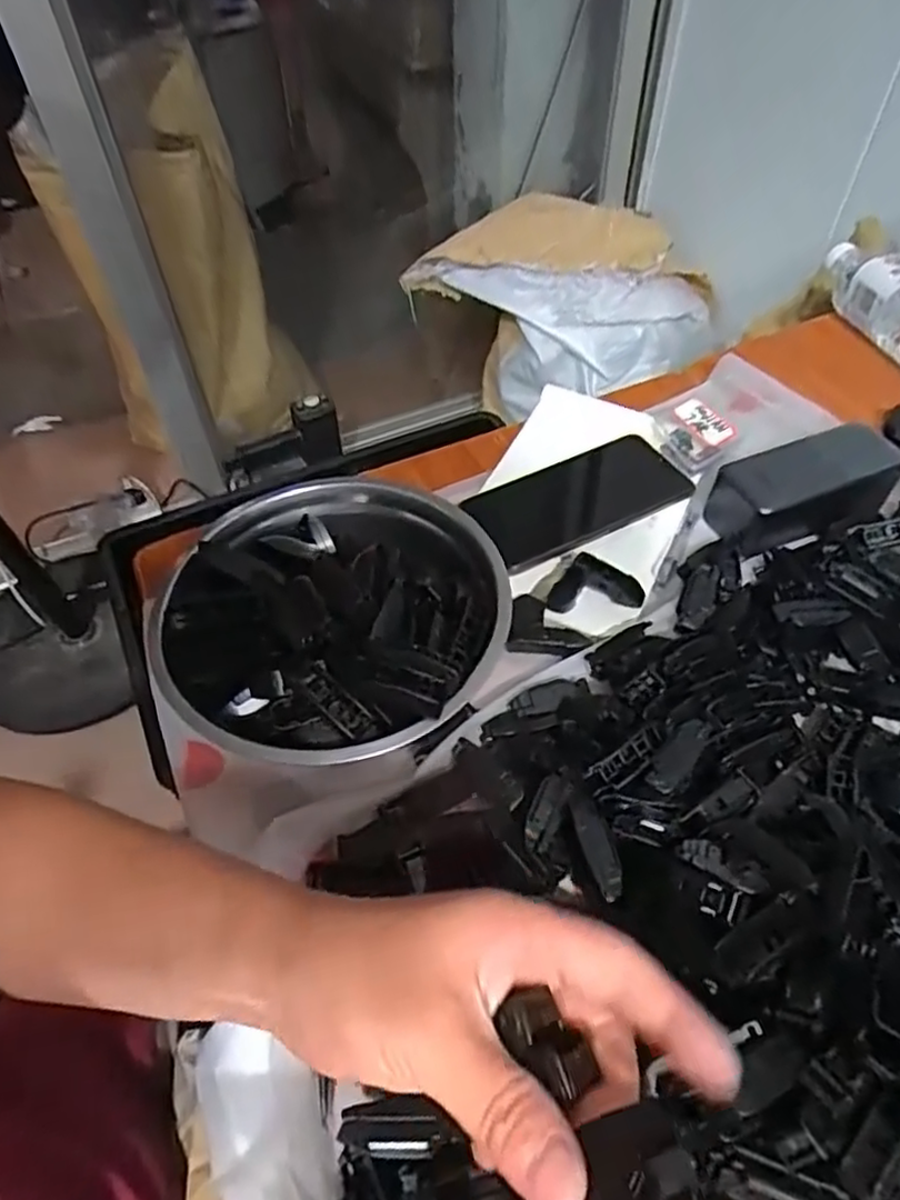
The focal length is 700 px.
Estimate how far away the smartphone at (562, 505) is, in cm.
52.6
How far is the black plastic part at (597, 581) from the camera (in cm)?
47.2
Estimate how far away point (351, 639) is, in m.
0.40
